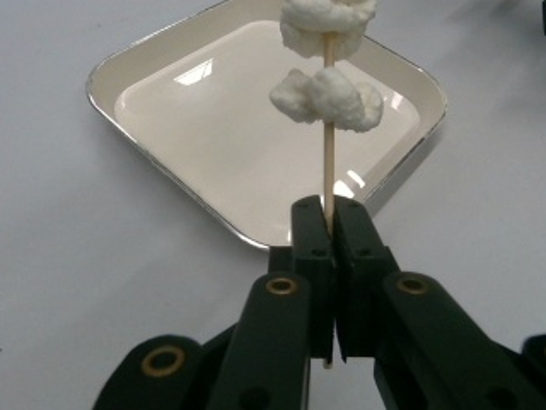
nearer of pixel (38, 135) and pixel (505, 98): pixel (38, 135)
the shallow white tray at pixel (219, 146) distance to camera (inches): 8
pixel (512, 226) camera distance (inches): 7
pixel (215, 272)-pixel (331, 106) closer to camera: pixel (331, 106)
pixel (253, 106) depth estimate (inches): 8
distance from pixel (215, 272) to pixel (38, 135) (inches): 5
